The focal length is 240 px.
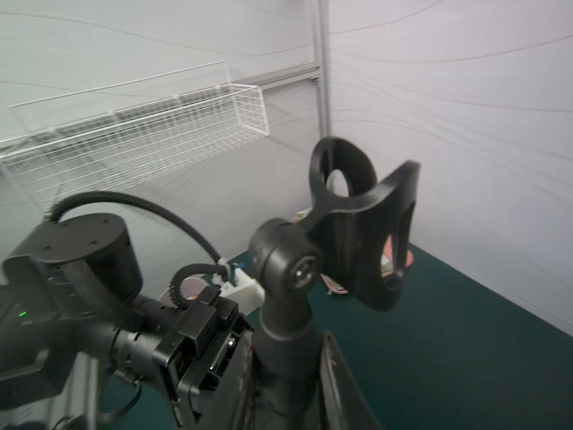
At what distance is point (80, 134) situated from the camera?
430 mm

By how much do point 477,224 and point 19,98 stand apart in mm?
842

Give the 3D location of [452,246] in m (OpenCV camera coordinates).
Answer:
(0.371, 0.065, 0.548)

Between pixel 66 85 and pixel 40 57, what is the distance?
0.043 metres

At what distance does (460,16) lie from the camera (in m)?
0.378

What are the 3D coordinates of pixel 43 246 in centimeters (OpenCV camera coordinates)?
(-17.6, 2.1, 16.9)

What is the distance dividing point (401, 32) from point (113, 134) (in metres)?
0.583

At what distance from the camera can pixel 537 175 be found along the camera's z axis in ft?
1.261

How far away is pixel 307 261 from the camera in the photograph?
6.5cm

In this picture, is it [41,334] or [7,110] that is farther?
[7,110]

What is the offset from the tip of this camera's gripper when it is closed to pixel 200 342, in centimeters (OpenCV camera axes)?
(-6.5, 4.2, 8.9)

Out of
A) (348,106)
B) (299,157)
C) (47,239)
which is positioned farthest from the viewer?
(299,157)

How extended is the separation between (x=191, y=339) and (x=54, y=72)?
488 mm

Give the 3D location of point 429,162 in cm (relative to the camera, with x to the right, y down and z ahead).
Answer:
(30.3, -10.4, 51.6)

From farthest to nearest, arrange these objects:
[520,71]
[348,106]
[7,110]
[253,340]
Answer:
[348,106] > [7,110] > [520,71] > [253,340]

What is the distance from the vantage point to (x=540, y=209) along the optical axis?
1.307 feet

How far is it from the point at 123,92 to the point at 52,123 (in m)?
0.126

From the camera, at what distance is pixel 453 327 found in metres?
0.468

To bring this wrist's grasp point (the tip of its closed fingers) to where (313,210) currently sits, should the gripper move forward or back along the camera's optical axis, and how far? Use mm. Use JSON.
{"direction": "back", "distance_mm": 21}

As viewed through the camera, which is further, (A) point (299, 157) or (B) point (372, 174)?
(A) point (299, 157)

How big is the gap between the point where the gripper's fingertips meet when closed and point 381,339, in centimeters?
45.0

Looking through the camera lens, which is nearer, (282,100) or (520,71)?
(520,71)

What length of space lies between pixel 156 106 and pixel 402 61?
0.501 metres

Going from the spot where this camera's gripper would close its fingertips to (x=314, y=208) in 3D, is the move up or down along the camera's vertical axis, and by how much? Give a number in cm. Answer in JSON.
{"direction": "up", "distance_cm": 5.1}

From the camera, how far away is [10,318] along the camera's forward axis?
0.598 ft

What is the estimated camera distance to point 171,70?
0.479m

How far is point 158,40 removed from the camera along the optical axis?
1.476 ft
